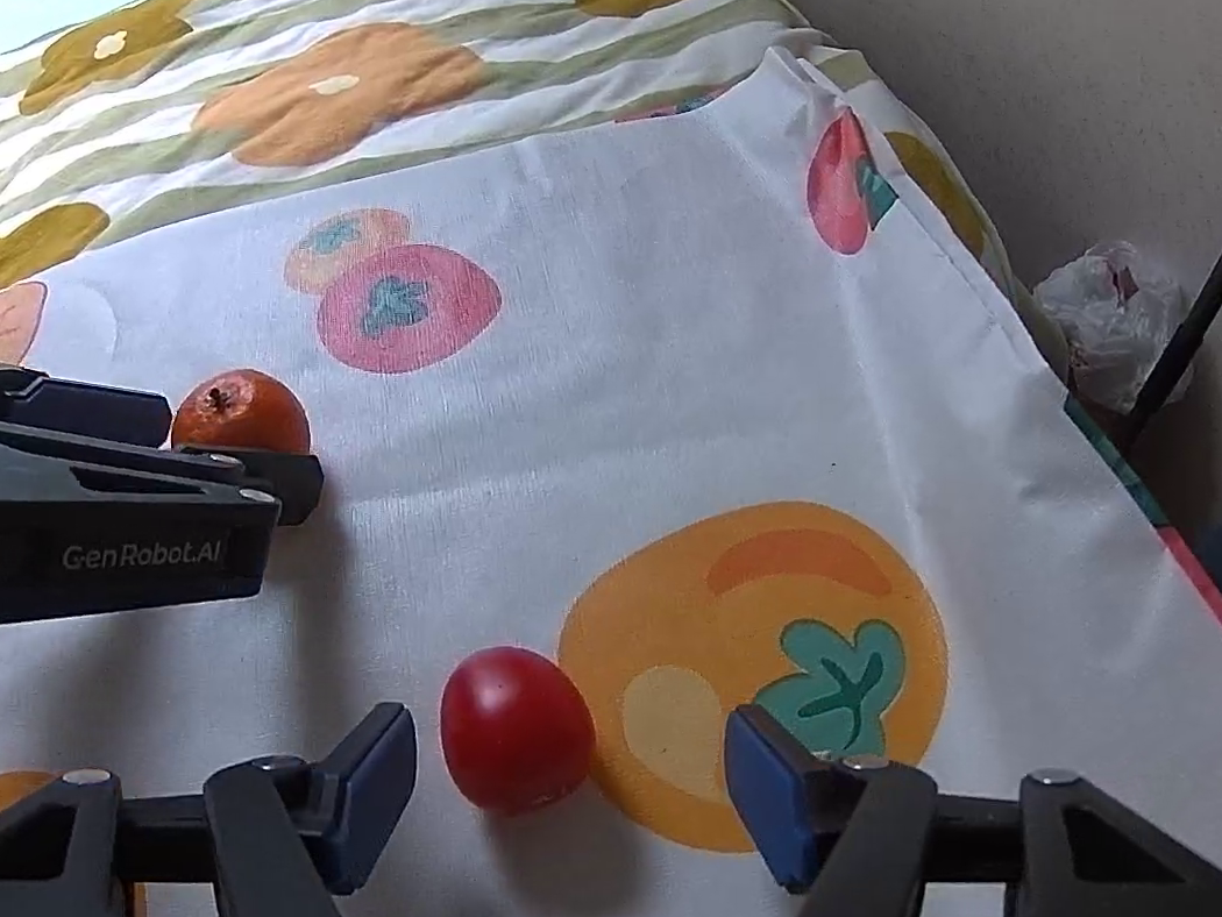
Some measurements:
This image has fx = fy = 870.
Does the red tomato @ (516, 723) have a width larger than 6.1 centimeters?
no

How far off is the red tomato @ (516, 723) from whoever took this picture, in cm?
15.6 centimeters

